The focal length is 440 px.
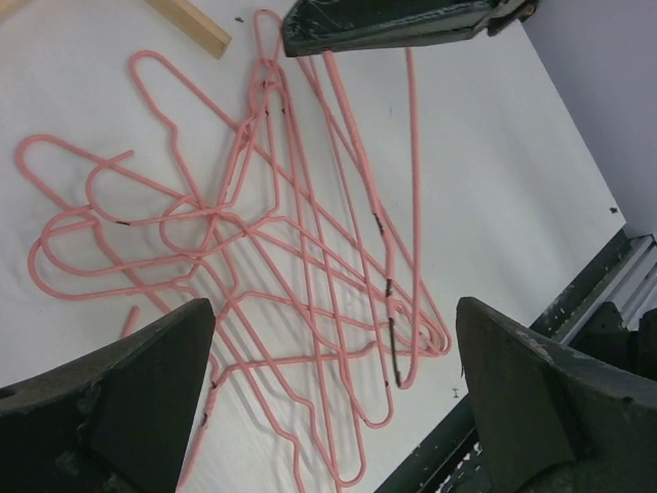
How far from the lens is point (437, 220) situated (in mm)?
507

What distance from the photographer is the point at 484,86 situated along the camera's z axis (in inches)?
24.14

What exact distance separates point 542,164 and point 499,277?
0.700 feet

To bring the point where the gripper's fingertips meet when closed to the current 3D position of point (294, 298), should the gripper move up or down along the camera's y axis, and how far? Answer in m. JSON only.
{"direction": "down", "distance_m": 0.026}

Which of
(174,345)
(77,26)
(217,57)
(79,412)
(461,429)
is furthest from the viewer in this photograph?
(461,429)

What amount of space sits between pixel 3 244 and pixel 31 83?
0.415ft

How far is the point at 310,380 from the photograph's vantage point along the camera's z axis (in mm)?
387

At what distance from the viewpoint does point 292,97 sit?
451 millimetres

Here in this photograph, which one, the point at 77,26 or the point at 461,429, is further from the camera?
the point at 461,429

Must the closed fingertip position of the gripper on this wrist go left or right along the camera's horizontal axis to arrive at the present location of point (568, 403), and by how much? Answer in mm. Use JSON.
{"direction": "right", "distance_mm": 40}

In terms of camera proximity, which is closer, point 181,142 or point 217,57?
point 181,142

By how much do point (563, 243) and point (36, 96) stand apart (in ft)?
2.051

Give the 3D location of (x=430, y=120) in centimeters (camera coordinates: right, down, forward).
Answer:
(12.6, -15.5, 54.3)

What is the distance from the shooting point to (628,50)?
0.654 m

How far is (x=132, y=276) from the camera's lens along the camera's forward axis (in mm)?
339

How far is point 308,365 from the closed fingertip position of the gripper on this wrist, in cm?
25.6

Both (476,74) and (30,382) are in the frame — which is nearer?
(30,382)

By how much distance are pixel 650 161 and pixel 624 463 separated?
81.2cm

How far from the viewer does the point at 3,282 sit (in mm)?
301

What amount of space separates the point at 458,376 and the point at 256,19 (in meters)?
0.426

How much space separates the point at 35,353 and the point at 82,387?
10.83 inches

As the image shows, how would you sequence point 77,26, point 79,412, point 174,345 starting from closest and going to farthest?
point 79,412 → point 174,345 → point 77,26

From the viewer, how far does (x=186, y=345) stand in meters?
0.123

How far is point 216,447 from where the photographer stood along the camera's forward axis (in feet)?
1.107

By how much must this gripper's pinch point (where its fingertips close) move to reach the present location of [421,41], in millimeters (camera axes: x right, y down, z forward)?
(39, -108, 42)

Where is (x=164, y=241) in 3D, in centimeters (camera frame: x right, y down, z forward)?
(-12.9, -0.4, 35.4)

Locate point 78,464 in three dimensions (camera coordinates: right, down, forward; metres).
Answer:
(-0.041, 0.036, 0.072)
